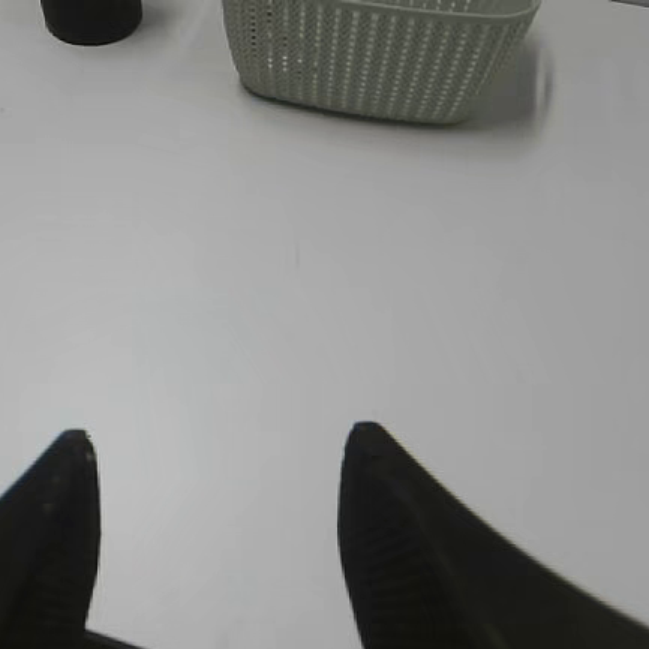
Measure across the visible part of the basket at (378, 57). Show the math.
Actual size ≈ 17.9 cm
Opposite edges: (234, 62), (508, 62)
Apparent size = 508 − 234 = 274 px
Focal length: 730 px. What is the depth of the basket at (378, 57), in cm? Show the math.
Distance from the camera = focal length × actual size ÷ apparent size = 730 × 17.9 ÷ 274 = 47.7 cm
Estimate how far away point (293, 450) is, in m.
0.369
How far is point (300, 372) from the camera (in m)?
0.396
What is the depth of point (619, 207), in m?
0.467
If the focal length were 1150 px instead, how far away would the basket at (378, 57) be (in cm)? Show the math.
Distance from the camera = focal length × actual size ÷ apparent size = 1150 × 17.9 ÷ 274 = 75.1 cm
